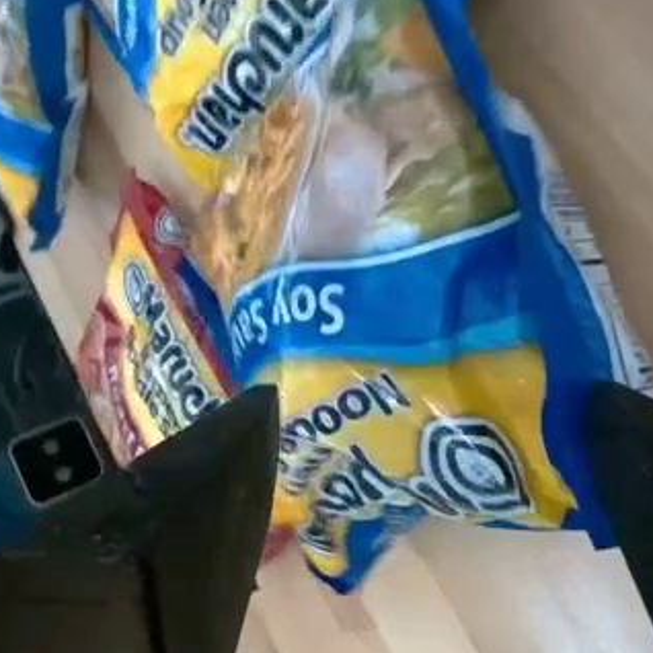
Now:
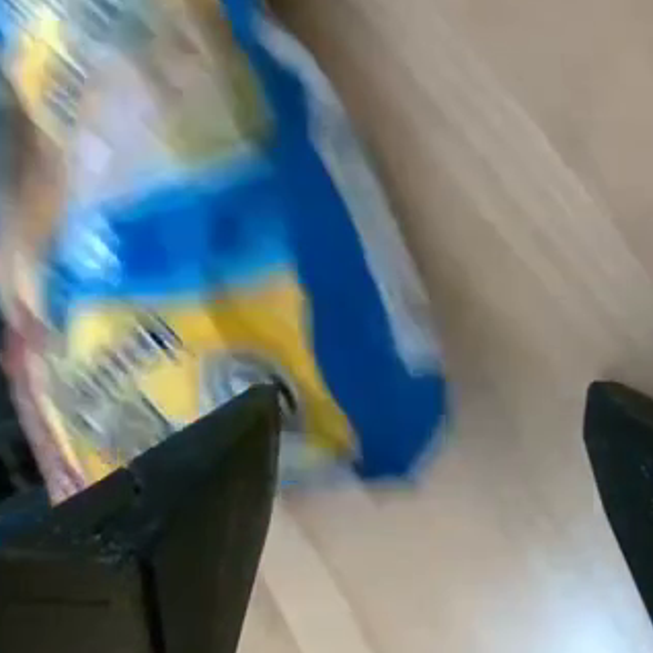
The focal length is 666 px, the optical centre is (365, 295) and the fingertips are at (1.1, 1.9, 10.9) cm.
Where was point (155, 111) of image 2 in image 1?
[375, 162]
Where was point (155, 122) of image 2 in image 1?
[375, 173]
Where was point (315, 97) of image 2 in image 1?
[541, 163]
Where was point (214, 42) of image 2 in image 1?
[451, 108]
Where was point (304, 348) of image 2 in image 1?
[535, 419]
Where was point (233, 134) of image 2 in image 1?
[467, 197]
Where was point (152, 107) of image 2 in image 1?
[373, 158]
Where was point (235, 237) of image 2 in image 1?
[476, 297]
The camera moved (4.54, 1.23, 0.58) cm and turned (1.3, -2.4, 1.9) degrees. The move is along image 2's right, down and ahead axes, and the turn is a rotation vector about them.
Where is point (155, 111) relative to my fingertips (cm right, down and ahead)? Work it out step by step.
Match in image 1: (375, 162)
Lens distortion: small
Without the rotation = (375, 162) rotated by (-1.3, 2.4, -1.9) degrees = (399, 177)
Shift in x = 399 − 155 = 244 px
Pixels from centre = 399 − 365 = 34 px
Depth = (focal length × move right − pixels from centre × move ahead) / shift = (666 × 4.54 − 34 × 0.58) / 244 = (3023.64 − 19.72) / 244 = 3003.92 / 244 = 12.3 cm
Right of the camera = (x − centre x) × depth / focal length = (155 − 365) × 12.3 / 666 = -3.9 cm
Down from the camera = (y − centre y) × depth / focal length = (111 − 295) × 12.3 / 666 = -3.4 cm
Offset = (right, down, depth) − fingertips = (-3.9, -3.4, 12.3) − (1.1, 1.9, 10.9) = (-5.0, -5.3, 1.4) cm
Would the fingertips close on that exact spot? no
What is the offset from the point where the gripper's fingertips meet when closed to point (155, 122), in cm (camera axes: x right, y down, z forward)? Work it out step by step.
Match in image 1: (375, 173)
Lens distortion: small
Without the rotation = (375, 173) rotated by (-1.3, 2.4, -1.9) degrees = (399, 188)
Shift in x = 399 − 155 = 244 px
Pixels from centre = 399 − 365 = 34 px
Depth = (focal length × move right − pixels from centre × move ahead) / shift = (666 × 4.54 − 34 × 0.58) / 244 = (3023.64 − 19.72) / 244 = 3003.92 / 244 = 12.3 cm
Right of the camera = (x − centre x) × depth / focal length = (155 − 365) × 12.3 / 666 = -3.9 cm
Down from the camera = (y − centre y) × depth / focal length = (122 − 295) × 12.3 / 666 = -3.2 cm
Offset = (right, down, depth) − fingertips = (-3.9, -3.2, 12.3) − (1.1, 1.9, 10.9) = (-5.0, -5.1, 1.4) cm
Would the fingertips close on that exact spot? no
